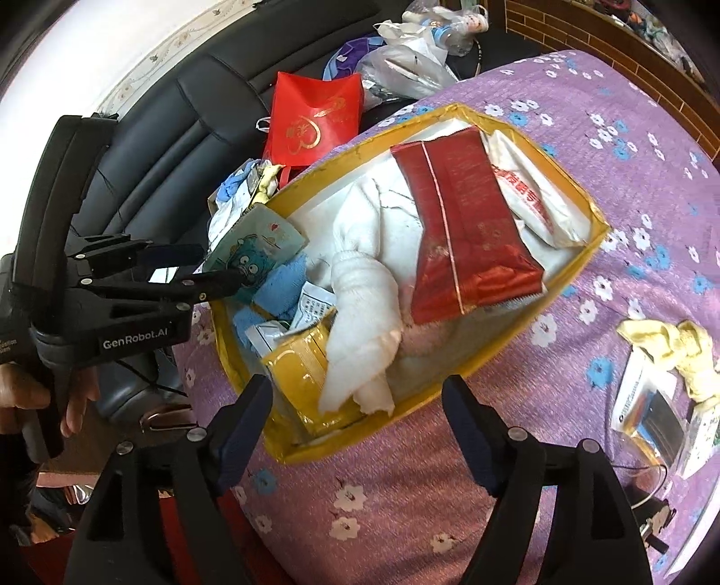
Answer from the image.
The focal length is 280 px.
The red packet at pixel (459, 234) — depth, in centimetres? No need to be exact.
15 centimetres
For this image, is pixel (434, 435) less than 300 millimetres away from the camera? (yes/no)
yes
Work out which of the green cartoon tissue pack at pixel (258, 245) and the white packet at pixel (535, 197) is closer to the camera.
the white packet
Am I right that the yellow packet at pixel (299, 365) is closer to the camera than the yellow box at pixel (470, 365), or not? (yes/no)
no
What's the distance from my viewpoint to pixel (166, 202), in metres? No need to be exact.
0.75 metres
